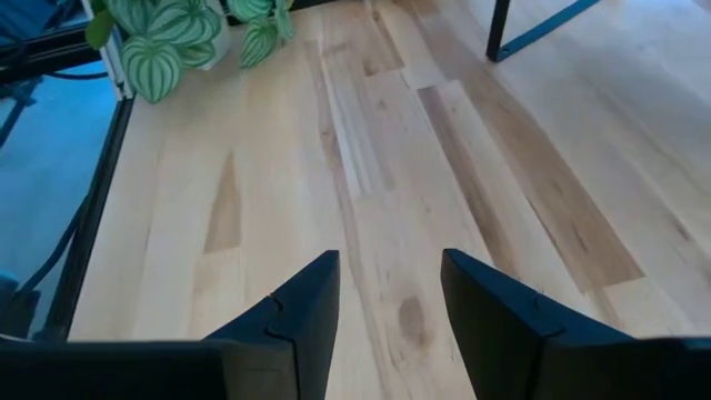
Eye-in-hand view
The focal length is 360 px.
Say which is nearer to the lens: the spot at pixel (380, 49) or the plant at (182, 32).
The plant at (182, 32)
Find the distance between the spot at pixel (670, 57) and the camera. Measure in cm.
About 34.1 centimeters
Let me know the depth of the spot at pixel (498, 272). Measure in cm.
About 8.7 centimeters
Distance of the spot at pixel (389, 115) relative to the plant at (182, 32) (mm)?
About 222 millimeters
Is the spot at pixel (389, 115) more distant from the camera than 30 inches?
No
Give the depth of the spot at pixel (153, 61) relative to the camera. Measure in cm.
About 34.8 centimeters
